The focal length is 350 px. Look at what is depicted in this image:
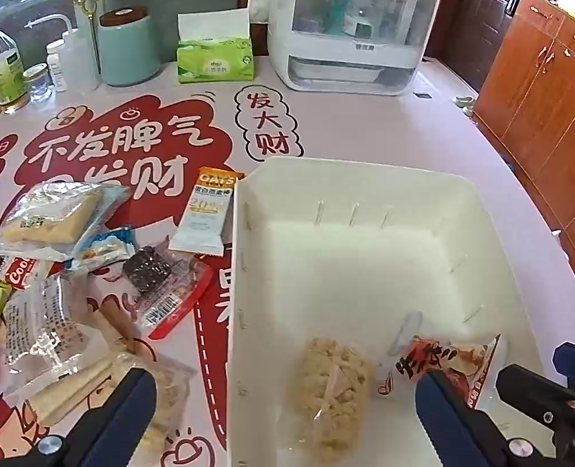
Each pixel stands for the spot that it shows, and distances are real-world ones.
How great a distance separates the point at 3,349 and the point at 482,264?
1.582 ft

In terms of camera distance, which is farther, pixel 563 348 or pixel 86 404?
pixel 86 404

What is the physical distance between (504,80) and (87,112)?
7.001 feet

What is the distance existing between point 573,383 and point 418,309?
0.194m

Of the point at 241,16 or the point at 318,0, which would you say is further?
the point at 241,16

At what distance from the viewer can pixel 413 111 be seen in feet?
1.891

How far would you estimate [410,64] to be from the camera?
0.530 m

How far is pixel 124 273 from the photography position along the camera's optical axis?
0.305 m

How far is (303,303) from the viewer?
12.49 inches

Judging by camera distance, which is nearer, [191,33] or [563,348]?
[563,348]

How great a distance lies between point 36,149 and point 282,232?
0.407 metres

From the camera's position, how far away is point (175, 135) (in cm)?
45.8

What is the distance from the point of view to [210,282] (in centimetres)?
32.3

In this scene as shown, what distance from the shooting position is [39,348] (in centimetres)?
20.5

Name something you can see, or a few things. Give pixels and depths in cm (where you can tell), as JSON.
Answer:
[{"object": "red-and-white snack packet", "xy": [449, 365]}, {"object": "white lidded cabinet", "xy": [341, 4], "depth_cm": 45.0}, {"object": "green tissue pack", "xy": [216, 57], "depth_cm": 52.4}, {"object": "white plastic bin", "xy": [478, 213], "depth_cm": 31.8}, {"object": "teal canister", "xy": [128, 45], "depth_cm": 48.7}]

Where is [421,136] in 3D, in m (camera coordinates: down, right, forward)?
(-0.161, 0.216, 0.526)

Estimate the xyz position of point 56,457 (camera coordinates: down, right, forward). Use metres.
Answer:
(0.050, -0.055, 0.056)

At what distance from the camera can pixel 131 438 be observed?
0.082m
